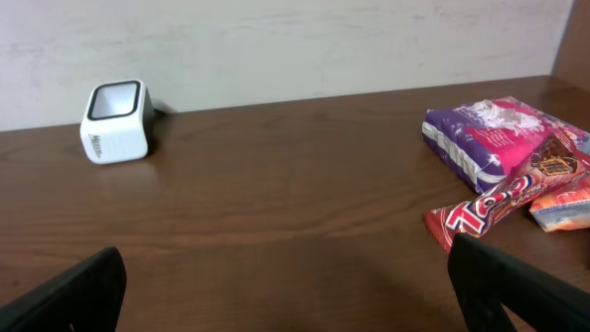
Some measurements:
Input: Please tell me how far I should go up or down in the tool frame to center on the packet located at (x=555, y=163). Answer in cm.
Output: down by 6.3cm
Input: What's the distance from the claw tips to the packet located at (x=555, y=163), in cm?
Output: 33.2cm
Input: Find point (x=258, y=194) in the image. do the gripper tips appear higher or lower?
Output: lower
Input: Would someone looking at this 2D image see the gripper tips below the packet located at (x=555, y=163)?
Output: yes
